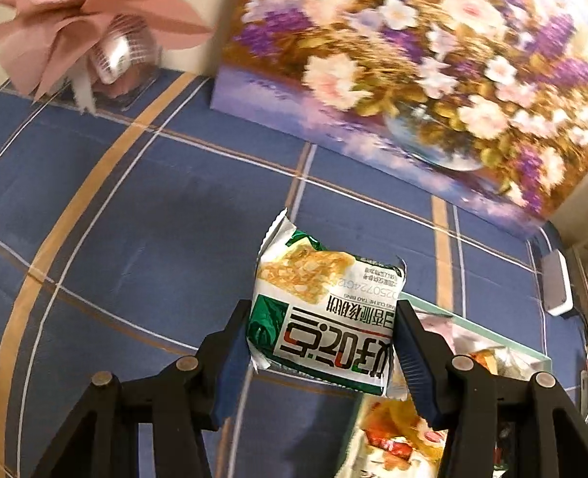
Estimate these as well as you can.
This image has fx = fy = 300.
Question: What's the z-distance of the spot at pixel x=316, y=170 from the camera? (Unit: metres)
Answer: 0.369

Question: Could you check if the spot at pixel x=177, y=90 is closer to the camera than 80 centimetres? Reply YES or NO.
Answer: YES.

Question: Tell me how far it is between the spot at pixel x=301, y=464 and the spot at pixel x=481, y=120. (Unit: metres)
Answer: 0.437

